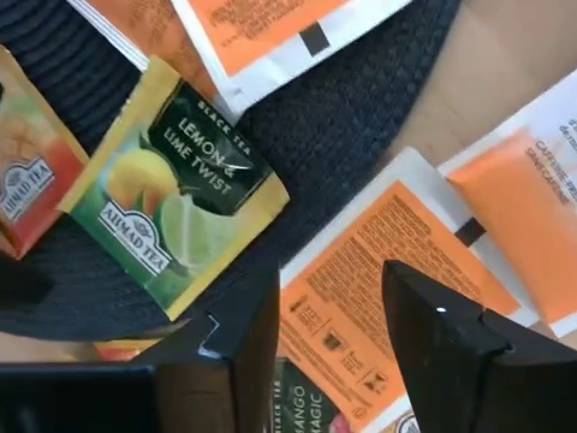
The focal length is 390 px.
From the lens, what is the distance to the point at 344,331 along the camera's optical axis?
13.5 cm

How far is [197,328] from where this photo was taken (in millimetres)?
68

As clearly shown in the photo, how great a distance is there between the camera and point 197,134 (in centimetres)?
13.4

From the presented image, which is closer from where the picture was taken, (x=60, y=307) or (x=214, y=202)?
(x=214, y=202)

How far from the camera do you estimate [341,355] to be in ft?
0.450

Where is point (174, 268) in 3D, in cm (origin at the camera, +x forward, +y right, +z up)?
(15.0, -4.3, -2.0)

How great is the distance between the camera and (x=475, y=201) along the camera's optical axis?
116 mm

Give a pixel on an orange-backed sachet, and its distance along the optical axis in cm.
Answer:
(350, 279), 13.2 cm

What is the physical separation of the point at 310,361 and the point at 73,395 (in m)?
0.116

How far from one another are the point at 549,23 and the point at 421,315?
0.090 m

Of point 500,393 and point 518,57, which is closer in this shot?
point 500,393

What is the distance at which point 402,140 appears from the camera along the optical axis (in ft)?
0.398

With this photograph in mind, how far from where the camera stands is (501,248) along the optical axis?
117 mm

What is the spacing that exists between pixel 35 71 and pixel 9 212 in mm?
60

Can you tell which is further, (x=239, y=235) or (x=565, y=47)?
(x=239, y=235)

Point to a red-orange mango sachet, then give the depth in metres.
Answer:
(4, 149), 0.163 metres

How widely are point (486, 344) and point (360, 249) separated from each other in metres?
0.069

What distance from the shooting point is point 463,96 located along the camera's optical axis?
0.114 meters

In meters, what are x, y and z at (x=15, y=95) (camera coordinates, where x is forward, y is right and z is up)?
(0.156, -0.107, 0.048)

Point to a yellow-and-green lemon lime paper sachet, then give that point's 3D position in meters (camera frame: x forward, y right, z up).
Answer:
(174, 184), at (0.142, -0.040, 0.011)
